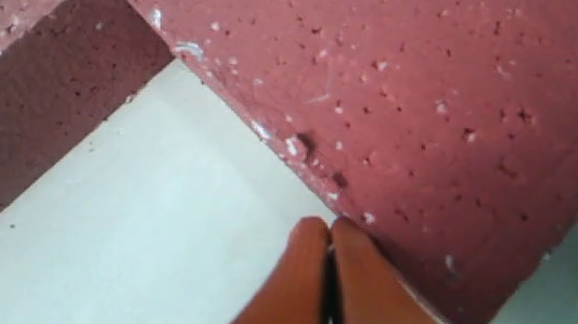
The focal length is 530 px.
Where does the red brick located at (434,44) sit laterally compared with the fingertips? In centimeters, please.
Maybe 2.3 centimeters right.

In gripper-forward terms, how far away is the red brick located at (434,44) from the tips? In centimeters, please.
1.7 centimeters ahead.

